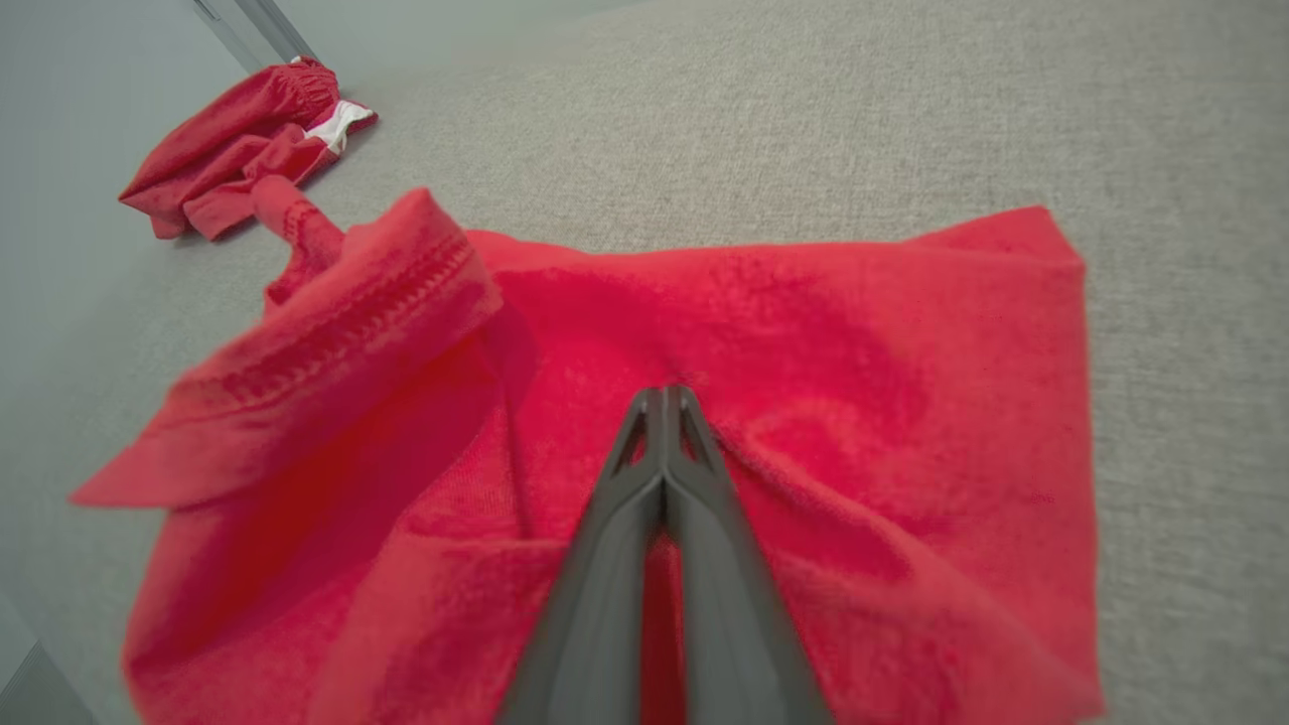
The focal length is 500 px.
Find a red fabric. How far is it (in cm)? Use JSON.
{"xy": [239, 144], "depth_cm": 30.2}
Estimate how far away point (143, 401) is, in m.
0.239
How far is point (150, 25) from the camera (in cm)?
63.1
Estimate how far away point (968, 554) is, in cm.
9.2
